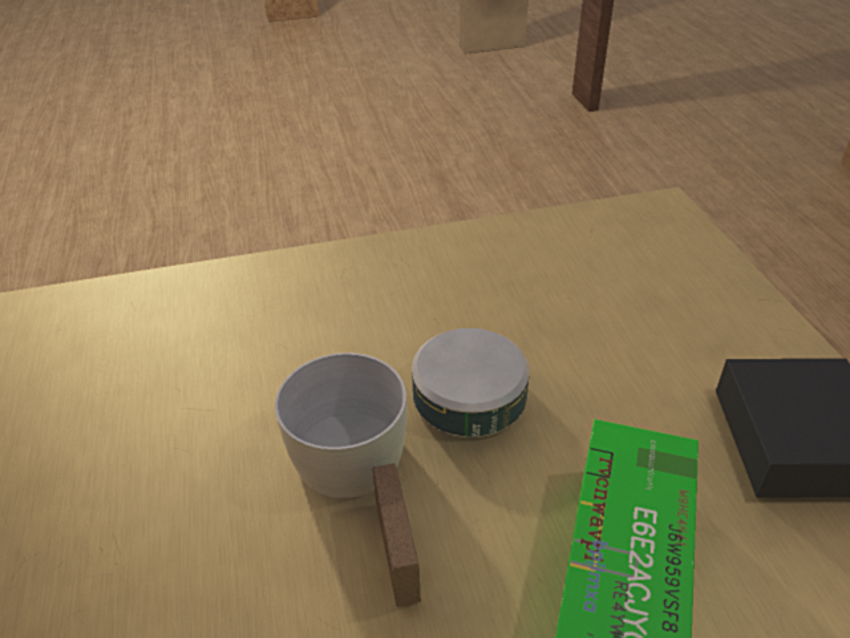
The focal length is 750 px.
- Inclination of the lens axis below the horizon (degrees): 41
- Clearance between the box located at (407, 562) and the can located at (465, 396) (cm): 6
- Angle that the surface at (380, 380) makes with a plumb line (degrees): 2
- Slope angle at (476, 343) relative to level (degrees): 0
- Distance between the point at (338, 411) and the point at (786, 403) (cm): 31
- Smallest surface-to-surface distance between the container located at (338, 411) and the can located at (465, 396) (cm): 2
